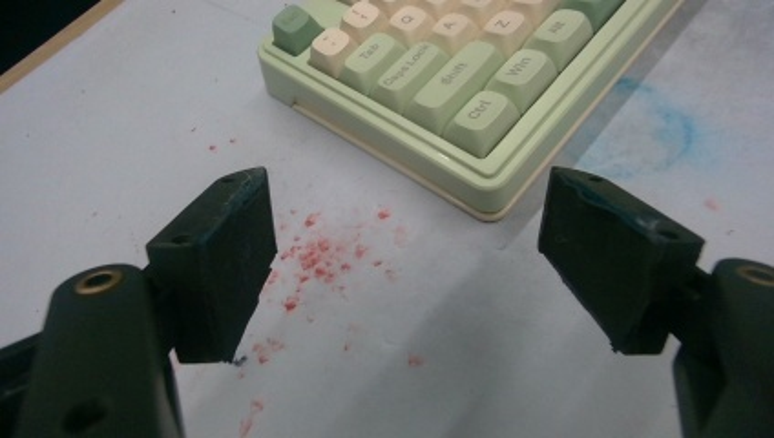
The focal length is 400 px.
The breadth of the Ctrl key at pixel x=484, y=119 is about 2.2cm.
